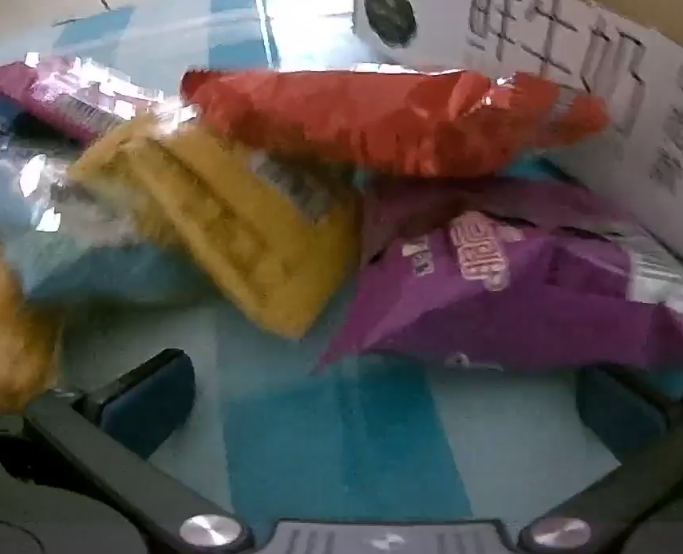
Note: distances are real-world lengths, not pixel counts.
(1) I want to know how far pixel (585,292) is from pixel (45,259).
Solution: 5.2 inches
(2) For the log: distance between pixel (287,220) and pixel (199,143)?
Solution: 1.3 inches
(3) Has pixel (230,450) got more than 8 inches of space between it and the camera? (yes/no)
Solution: No
